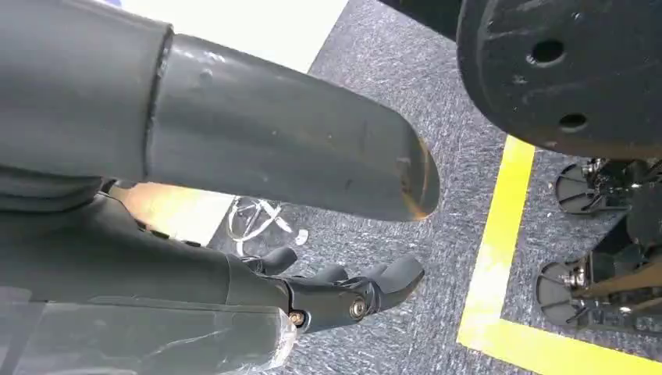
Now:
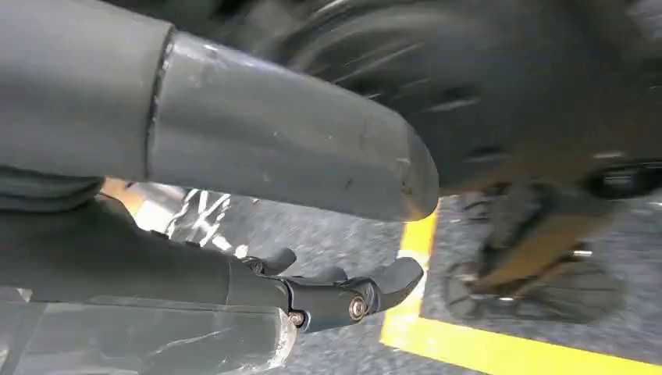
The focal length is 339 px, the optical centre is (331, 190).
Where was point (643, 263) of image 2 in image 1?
out of view
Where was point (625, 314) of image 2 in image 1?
out of view
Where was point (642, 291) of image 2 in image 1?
out of view
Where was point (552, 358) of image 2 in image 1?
out of view
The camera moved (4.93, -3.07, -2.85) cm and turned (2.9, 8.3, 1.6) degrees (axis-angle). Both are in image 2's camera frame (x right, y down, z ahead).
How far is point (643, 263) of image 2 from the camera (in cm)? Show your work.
In image 1: out of view, so can't triangulate
Estimated depth ≈ 46.1 cm
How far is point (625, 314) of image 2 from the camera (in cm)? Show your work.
In image 1: out of view, so can't triangulate
Estimated depth ≈ 44.6 cm
